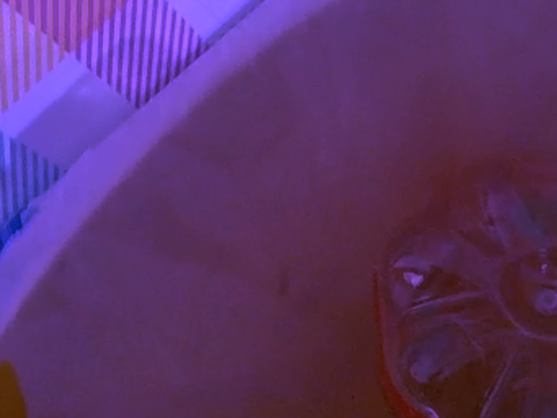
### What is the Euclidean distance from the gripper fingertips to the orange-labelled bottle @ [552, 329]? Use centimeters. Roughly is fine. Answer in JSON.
{"estimate_cm": 6}

